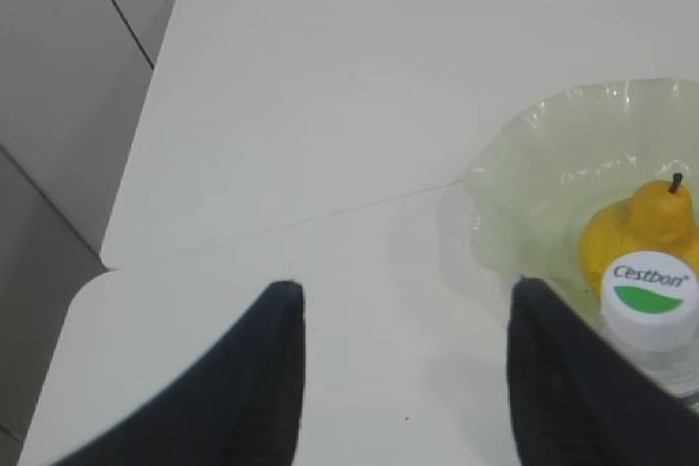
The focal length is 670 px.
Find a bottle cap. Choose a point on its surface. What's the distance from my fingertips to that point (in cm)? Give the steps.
Where the fingertips would meet: at (405, 328), depth ≈ 12.0 cm
Bottle cap: at (653, 292), depth ≈ 22.7 cm
Forward = object depth - fingertip depth = 22.7 - 12.0 = 10.7 cm
Right of the fingertips ≈ 8.5 cm
Down from the fingertips ≈ 1.6 cm
Total distance = √(forward² + right² + down²) = √(10.7² + 8.5² + 1.6²) = 13.8 cm
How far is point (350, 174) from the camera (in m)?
0.58
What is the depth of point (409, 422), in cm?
40.3
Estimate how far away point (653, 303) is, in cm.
22.5
